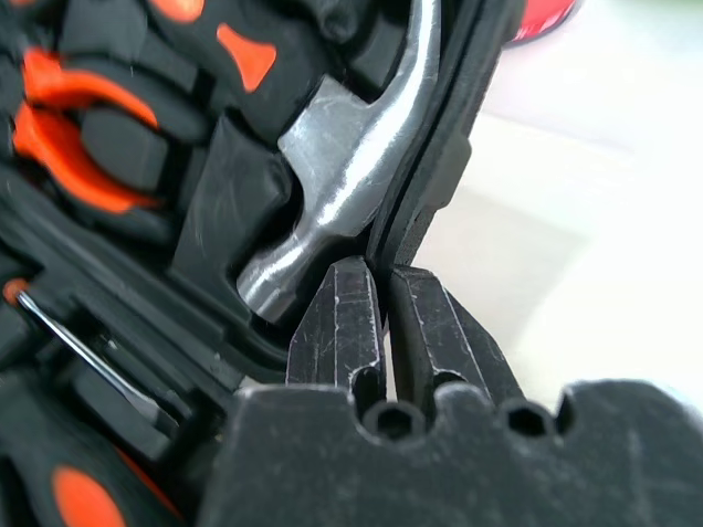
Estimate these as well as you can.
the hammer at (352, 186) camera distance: 87 mm
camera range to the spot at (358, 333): 62 mm
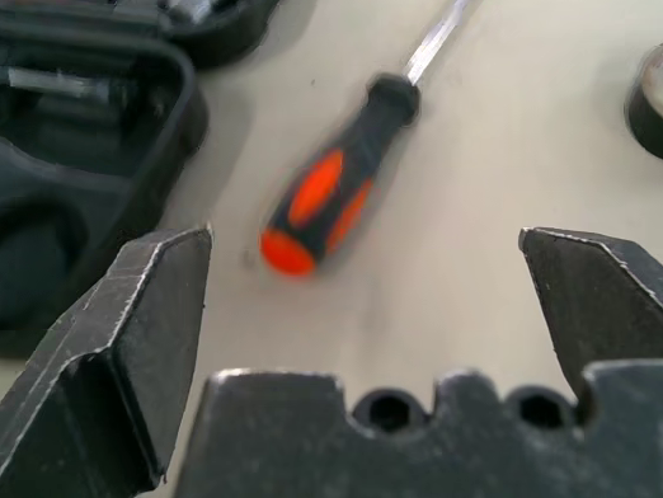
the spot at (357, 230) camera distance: 194 mm
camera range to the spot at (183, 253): 86 mm
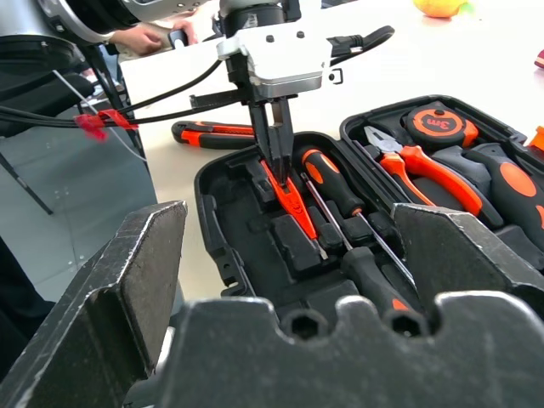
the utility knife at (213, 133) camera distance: 366 mm
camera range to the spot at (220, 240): 250 mm
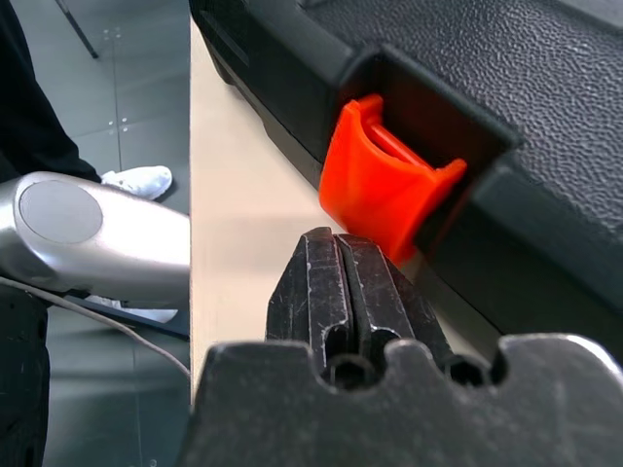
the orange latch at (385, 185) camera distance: 80 mm
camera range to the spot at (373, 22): 88 mm
